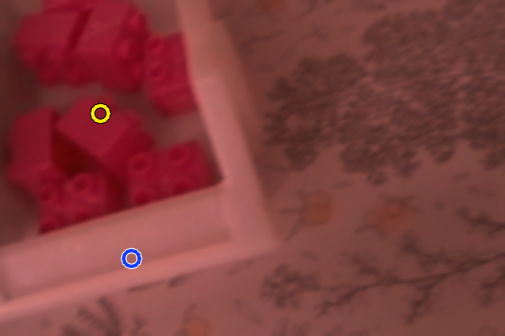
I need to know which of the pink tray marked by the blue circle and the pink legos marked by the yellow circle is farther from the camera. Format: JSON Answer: {"answer": "pink legos"}
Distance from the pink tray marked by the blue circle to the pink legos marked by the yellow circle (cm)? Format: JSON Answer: {"answer_cm": 7.2}
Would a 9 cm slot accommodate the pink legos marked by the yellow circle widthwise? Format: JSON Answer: {"answer": true}
